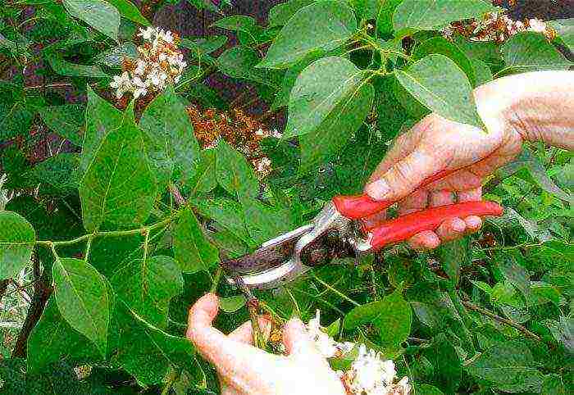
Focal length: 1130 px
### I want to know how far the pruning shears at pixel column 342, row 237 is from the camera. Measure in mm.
Estimated at 847 mm.

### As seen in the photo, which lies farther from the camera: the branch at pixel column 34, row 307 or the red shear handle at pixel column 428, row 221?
Looks like the branch.

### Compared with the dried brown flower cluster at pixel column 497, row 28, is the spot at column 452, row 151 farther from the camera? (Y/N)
N

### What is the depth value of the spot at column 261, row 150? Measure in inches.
The camera is 41.7 in from the spot at column 261, row 150.

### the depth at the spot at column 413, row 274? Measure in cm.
Roughly 99.6 cm.

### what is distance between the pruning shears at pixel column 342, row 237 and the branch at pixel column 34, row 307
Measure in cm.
It comes to 37.4 cm.

